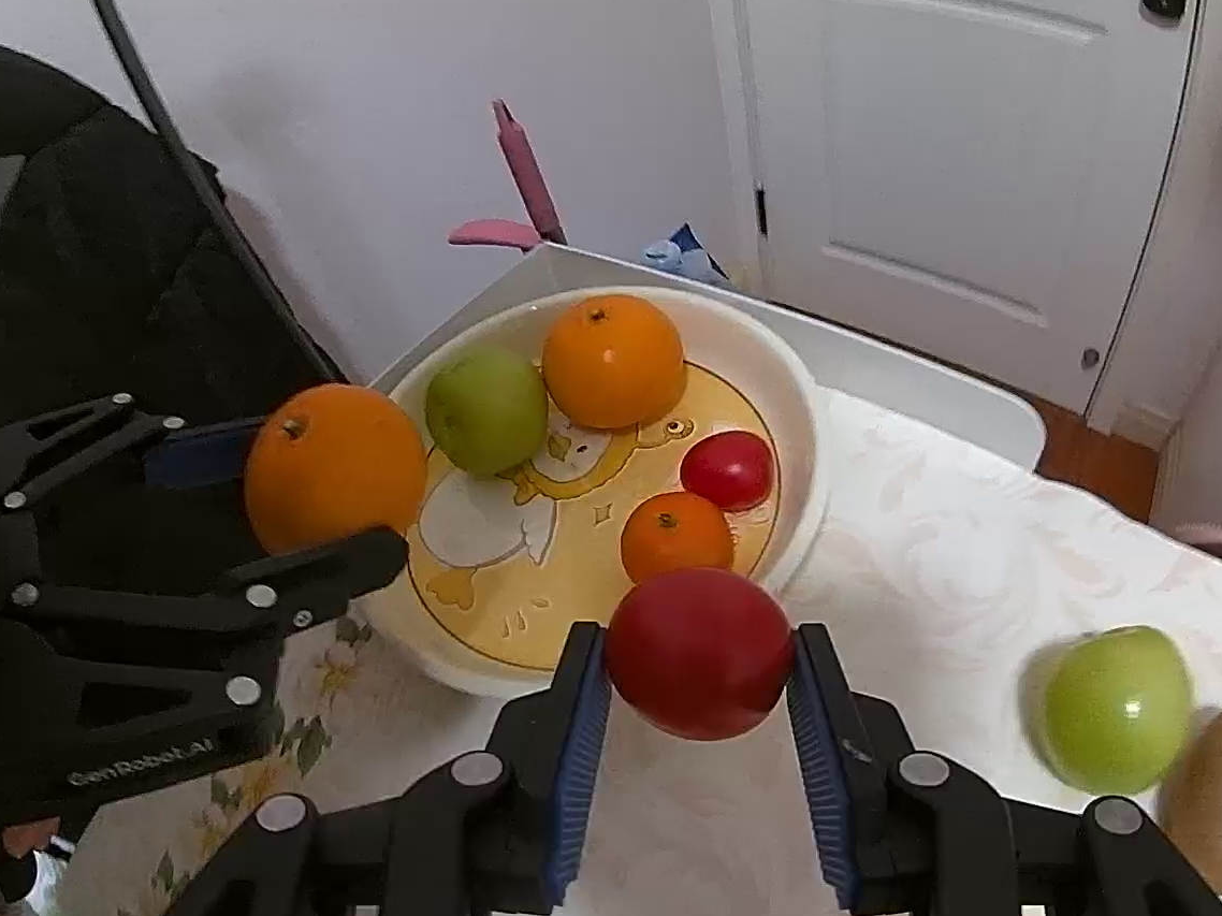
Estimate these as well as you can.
<question>Between the smooth red round fruit at <700, 649> and the bowl at <515, 557>, which is nearer the lens?</question>
<answer>The smooth red round fruit</answer>
<question>I'm about to grab the smooth red round fruit at <700, 649>. How wide is it?</question>
<answer>Approximately 1.3 inches</answer>
<question>How far apart are the bowl at <515, 557> and the smooth red round fruit at <700, 649> in real space, point to point?</question>
<answer>Approximately 6.4 inches</answer>
